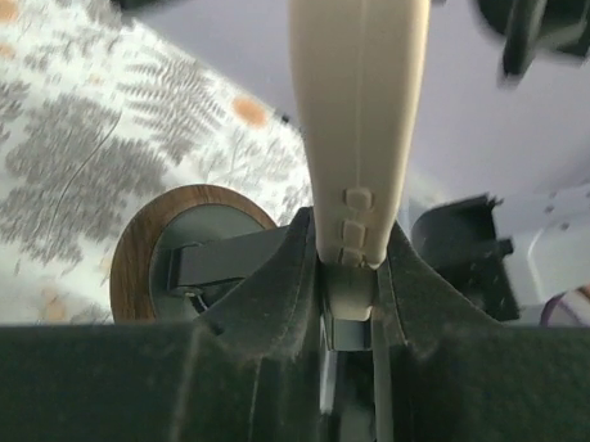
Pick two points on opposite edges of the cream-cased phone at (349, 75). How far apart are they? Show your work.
Physical span ≈ 1.5 cm
Opposite edges: (292, 71), (421, 80)
Span in the image = √((421 - 292)² + (80 - 71)²) = 129 px
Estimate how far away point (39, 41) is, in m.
0.44
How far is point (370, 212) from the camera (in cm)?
8.7
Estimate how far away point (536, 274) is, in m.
0.35
